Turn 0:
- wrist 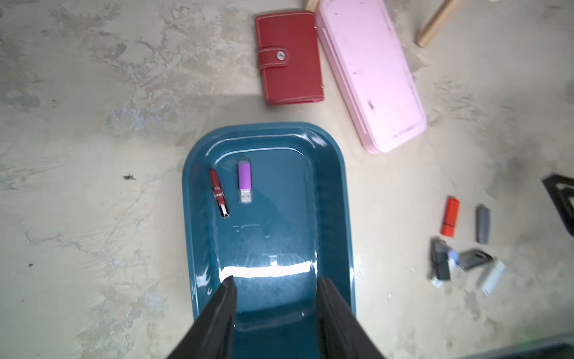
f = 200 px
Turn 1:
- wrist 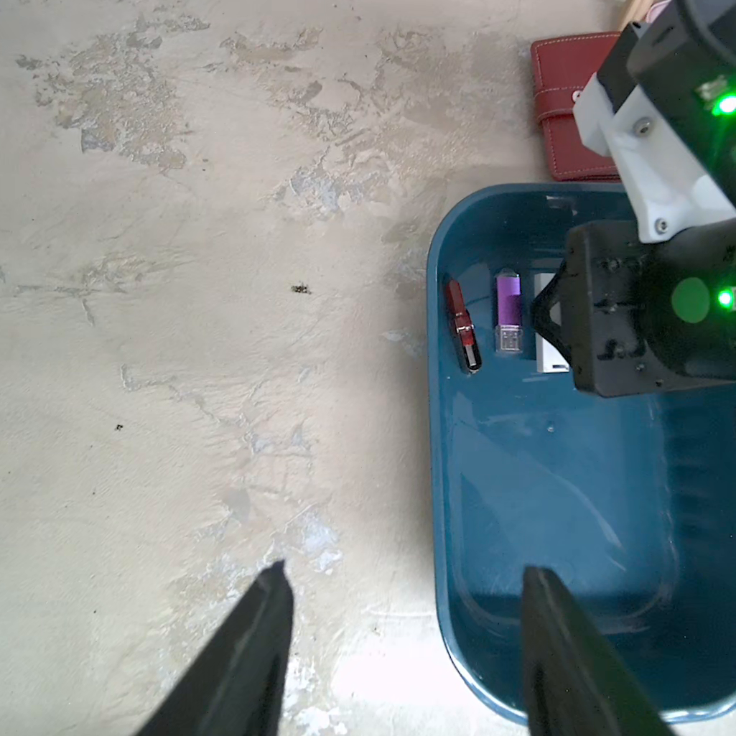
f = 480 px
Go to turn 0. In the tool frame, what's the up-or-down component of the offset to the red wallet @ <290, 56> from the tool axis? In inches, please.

up: 3.9 in

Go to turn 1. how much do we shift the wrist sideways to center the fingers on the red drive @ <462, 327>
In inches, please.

right: 1.1 in

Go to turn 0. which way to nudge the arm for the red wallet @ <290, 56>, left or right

right

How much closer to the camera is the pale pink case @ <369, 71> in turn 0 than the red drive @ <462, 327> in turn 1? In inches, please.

2.0 in

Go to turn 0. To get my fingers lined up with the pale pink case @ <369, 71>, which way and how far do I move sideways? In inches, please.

right: 4.3 in

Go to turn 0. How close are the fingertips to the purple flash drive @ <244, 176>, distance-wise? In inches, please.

6.4 in

